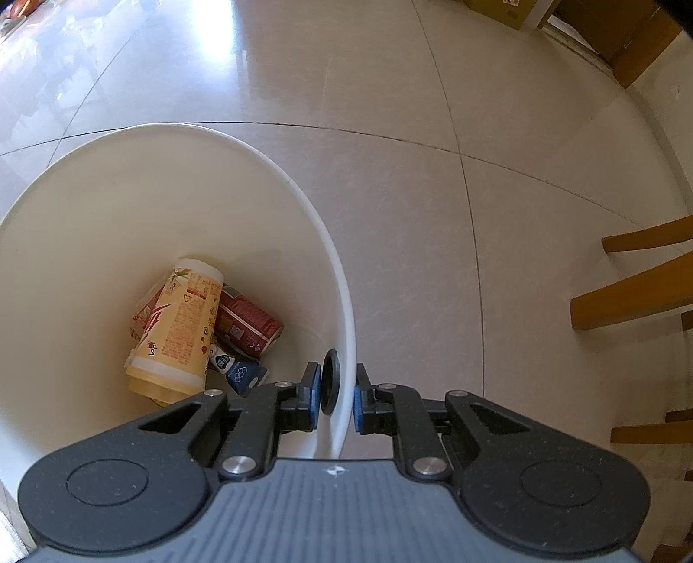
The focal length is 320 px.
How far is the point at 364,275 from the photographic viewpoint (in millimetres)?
464

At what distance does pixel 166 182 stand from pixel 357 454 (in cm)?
36.5

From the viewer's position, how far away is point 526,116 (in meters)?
0.624

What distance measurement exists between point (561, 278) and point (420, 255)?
12.82 inches

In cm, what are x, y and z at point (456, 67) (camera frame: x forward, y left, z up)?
(61.9, -30.1, 58.3)

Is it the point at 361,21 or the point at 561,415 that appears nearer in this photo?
the point at 561,415

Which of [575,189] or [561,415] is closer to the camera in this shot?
[561,415]

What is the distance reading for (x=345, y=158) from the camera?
1.630 feet

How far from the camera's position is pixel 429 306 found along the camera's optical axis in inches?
18.55

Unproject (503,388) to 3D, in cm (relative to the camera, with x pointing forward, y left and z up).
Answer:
(46.6, -27.3, -14.5)

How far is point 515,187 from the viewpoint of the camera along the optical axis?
0.553 meters

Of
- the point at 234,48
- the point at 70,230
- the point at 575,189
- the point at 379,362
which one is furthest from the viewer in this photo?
the point at 575,189

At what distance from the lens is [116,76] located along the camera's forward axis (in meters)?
0.459

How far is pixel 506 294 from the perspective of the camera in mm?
500

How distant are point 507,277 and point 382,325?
24.8 centimetres

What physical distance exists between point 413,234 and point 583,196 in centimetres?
53.2

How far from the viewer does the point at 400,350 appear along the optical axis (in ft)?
1.481

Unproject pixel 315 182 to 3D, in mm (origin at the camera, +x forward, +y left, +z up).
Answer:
(479, 31, 181)

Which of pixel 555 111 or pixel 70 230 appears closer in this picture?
pixel 70 230

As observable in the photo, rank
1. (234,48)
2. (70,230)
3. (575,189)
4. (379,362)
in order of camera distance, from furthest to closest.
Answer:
(575,189) → (234,48) → (379,362) → (70,230)

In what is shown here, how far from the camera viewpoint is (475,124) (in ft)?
1.883

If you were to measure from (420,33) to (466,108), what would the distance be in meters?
0.306

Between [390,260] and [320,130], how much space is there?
0.840 feet
